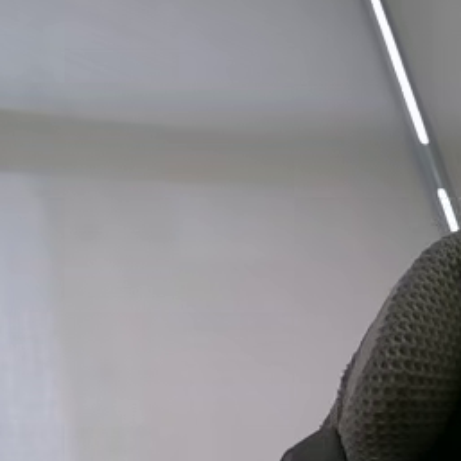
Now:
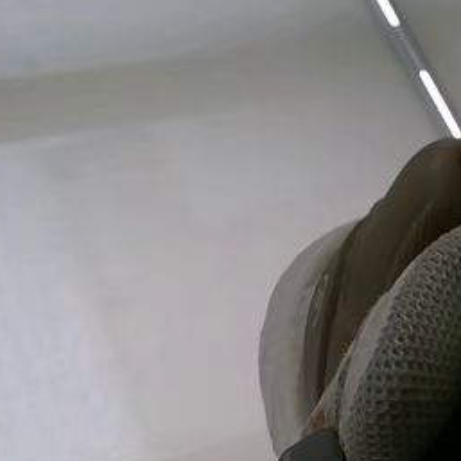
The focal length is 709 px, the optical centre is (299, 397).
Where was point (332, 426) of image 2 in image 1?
on the gripper
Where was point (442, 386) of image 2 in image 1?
on the gripper
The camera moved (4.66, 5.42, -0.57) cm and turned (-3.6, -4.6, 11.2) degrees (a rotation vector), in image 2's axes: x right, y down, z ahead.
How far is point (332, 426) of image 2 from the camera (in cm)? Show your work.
In image 1: it moves with the camera, so can't triangulate
Depth by eye ≈ 8.9 cm
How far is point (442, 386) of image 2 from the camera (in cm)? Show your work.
In image 1: it moves with the camera, so can't triangulate
Depth by eye ≈ 7.8 cm
